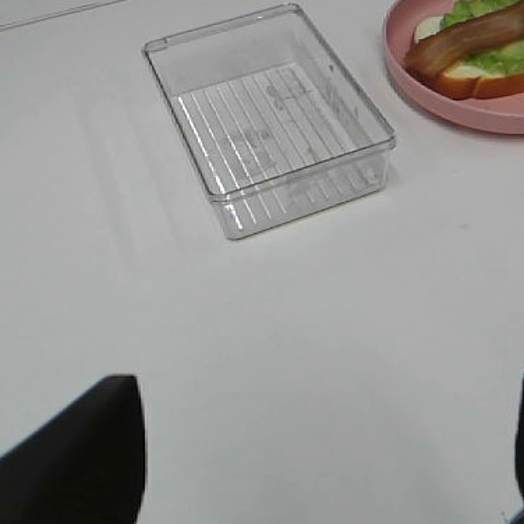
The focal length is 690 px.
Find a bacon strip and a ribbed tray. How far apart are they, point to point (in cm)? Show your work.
Bacon strip: at (481, 31), depth ≈ 55.8 cm
Ribbed tray: at (304, 191), depth ≈ 46.5 cm
Offset across the image ≈ 19.5 cm
Depth offset = 55.8 - 46.5 = 9.3 cm
Total distance = sqrt(offset across the image^2 + depth offset^2) = sqrt(19.5^2 + 9.3^2) = 21.6 cm
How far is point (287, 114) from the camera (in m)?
0.556
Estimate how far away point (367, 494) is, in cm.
35.6
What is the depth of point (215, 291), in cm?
44.4
